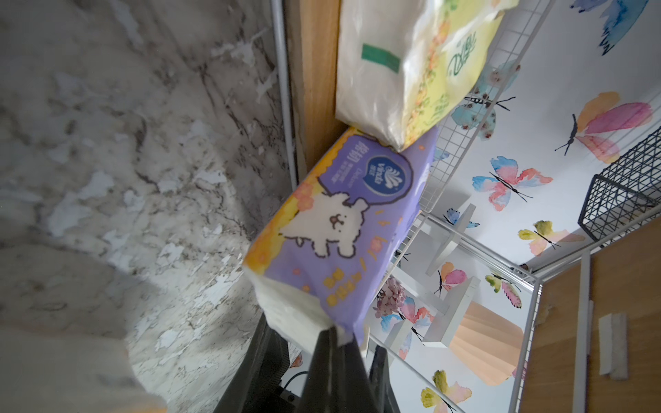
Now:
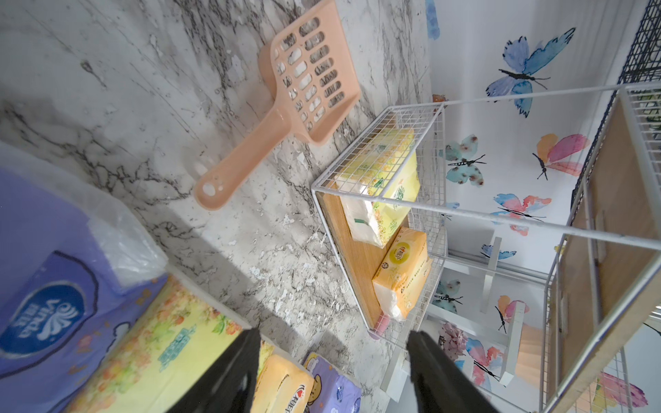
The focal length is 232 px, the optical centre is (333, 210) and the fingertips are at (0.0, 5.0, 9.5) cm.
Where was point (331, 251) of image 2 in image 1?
[280, 127]
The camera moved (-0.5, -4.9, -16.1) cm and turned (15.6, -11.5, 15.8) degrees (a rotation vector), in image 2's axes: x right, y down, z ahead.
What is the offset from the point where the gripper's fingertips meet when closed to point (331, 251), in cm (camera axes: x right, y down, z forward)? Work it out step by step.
Same point in image 1: (280, 127)
Lens distortion: small, but non-square pixels can throw off triangulation
Depth by eye ≈ 29.7 cm
Right of the camera ≈ -0.3 cm
Down from the camera ≈ 4.9 cm
From the fingertips = (right, down, depth) - fingertips = (-0.3, 4.9, 29.7) - (0.0, 5.0, 9.5) = (-0.3, -0.1, 20.2) cm
Is that point where the fingertips would close? no
